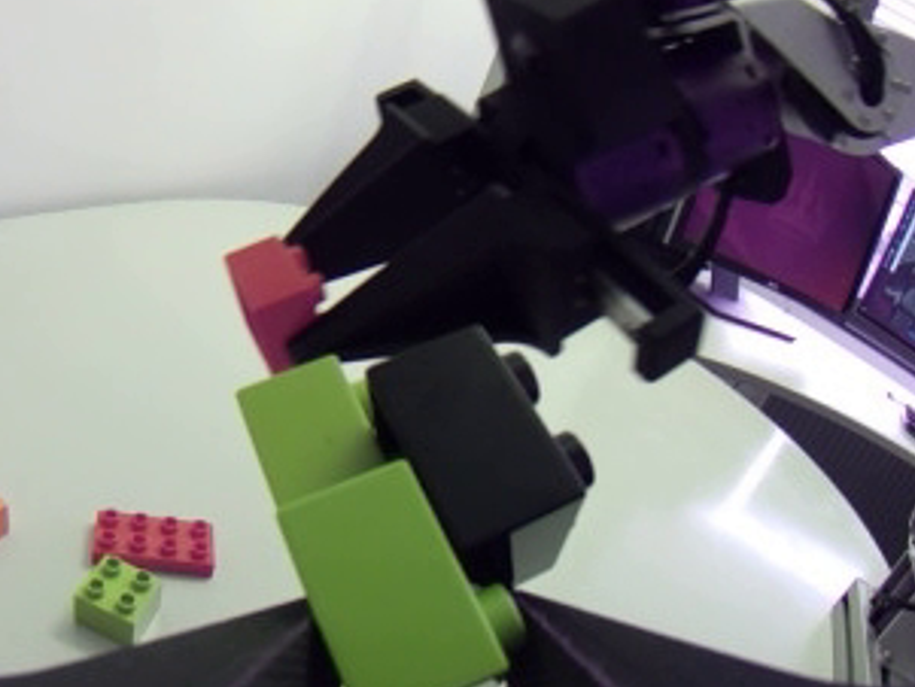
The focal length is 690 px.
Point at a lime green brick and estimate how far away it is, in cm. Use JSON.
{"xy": [372, 560], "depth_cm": 8.9}
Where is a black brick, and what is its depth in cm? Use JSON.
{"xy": [475, 448], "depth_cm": 9.9}
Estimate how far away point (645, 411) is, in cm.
73.6
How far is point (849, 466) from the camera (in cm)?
143.7
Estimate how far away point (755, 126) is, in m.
0.22
